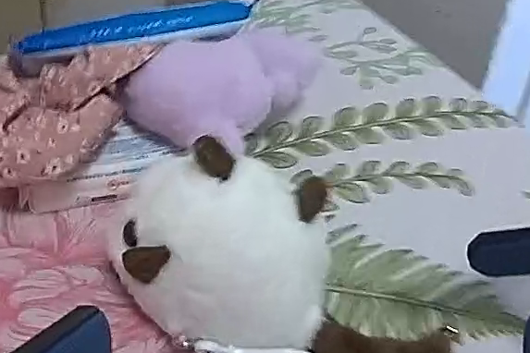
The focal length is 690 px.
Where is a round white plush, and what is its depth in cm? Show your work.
Location: (244, 273)
Endpoints: (209, 338), (227, 179)
Apparent span = sqrt((227 - 209)^2 + (338 - 179)^2) = 160 px
True span ≈ 5.6 cm
Depth = focal length * true span / apparent span = 690 * 5.6 / 160 = 24.1 cm
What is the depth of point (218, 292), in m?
0.228
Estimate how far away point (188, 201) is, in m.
0.230
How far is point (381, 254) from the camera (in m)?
0.313
